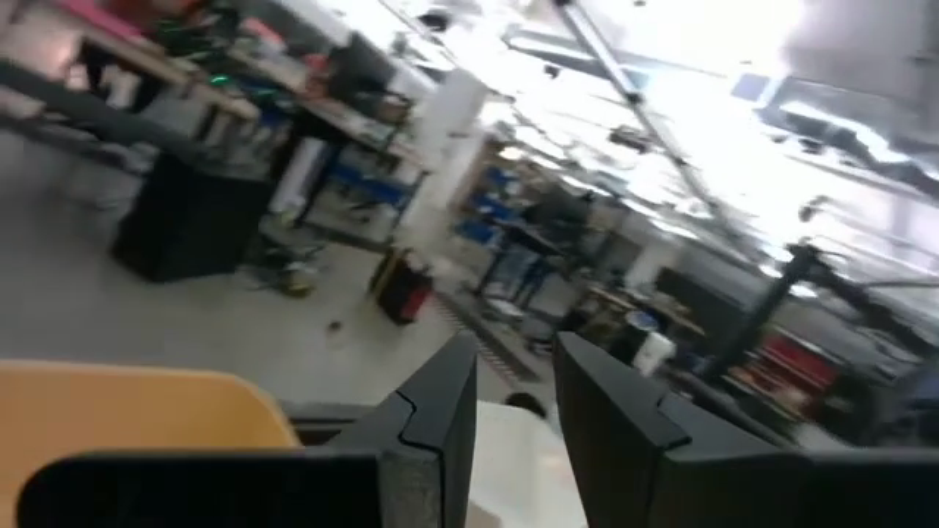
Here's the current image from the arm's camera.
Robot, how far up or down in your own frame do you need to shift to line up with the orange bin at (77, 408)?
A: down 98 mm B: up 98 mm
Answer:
A
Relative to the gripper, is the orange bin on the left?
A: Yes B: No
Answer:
A
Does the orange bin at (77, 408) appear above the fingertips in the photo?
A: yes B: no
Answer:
B
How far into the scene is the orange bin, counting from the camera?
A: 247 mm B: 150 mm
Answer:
A
